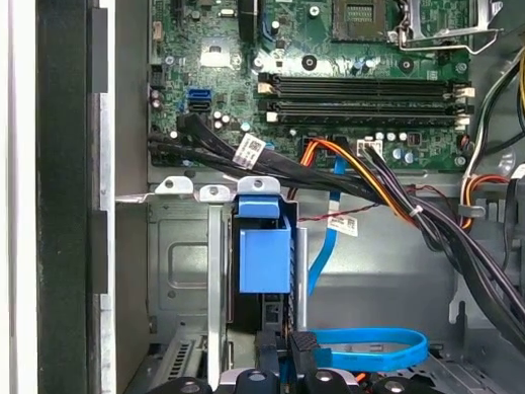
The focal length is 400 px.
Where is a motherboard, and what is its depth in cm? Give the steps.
Pixel: (272, 38)
Endpoints: (150, 59), (468, 59)
Size in the image = 468 - 150 = 318 px
Actual size ~ 24.4 cm
Distance = focal length * actual size / size in the image = 400 * 24.4 / 318 = 30.7 cm
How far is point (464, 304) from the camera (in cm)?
27.0
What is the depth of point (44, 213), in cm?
14.5
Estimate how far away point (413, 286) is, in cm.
32.8
